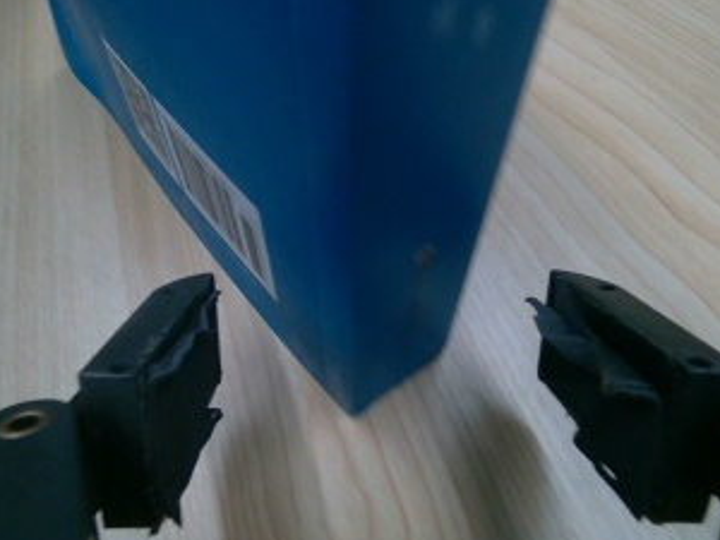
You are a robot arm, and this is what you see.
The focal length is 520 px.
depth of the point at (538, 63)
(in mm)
approximately 188 mm
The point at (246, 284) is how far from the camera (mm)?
approximately 118 mm
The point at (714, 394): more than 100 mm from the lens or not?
nope
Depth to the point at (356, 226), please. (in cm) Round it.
approximately 7 cm
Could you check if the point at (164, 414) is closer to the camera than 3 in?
yep
